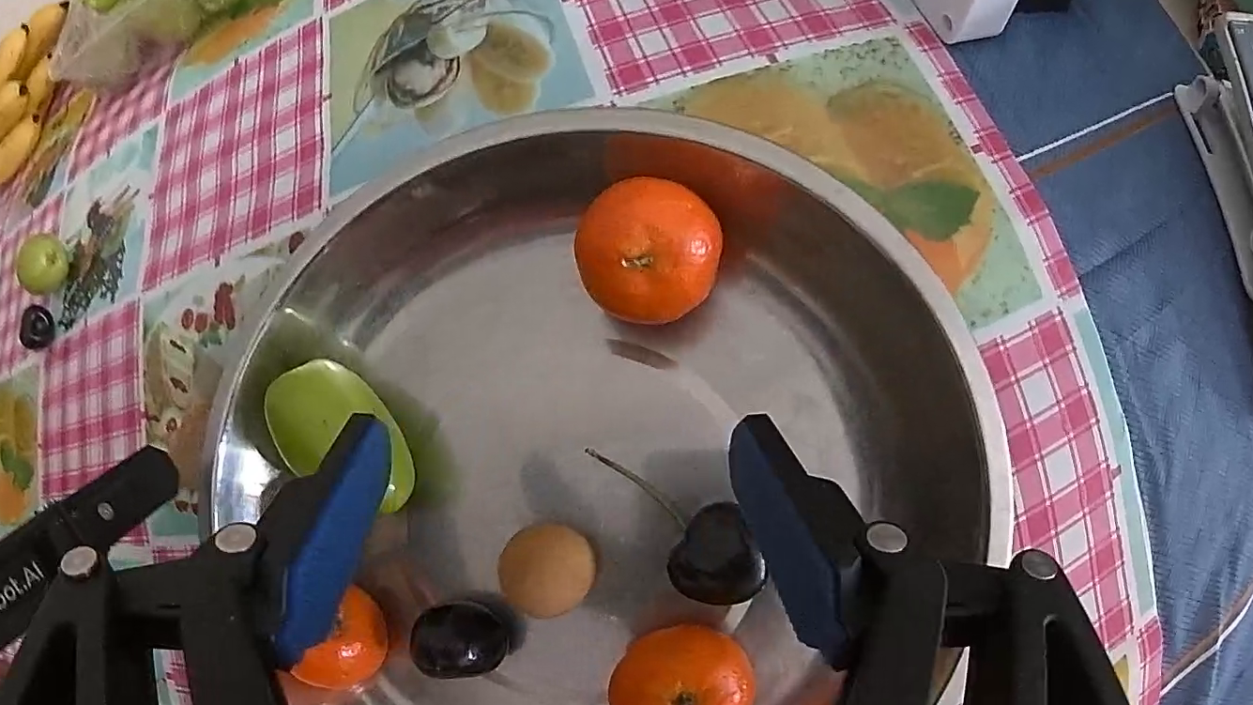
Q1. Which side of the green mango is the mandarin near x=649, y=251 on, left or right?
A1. right

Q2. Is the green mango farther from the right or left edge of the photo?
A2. right

